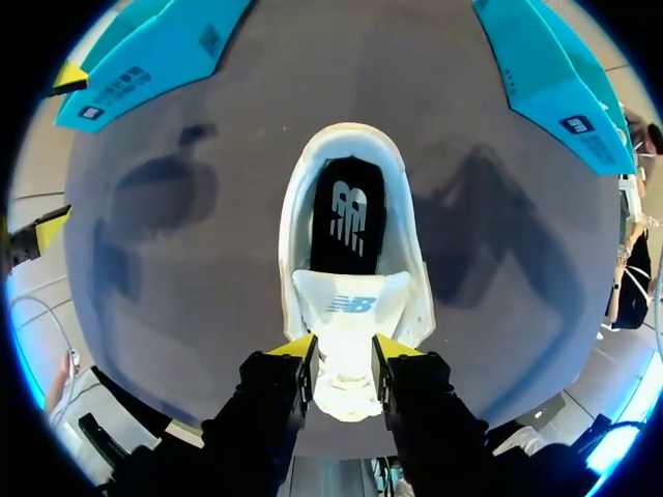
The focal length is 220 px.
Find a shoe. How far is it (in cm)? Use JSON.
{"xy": [355, 284], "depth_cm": 12.1}
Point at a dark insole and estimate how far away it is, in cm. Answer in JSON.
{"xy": [348, 204], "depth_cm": 16.9}
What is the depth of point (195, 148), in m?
0.19
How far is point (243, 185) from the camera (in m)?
0.20
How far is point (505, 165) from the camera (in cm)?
20.8
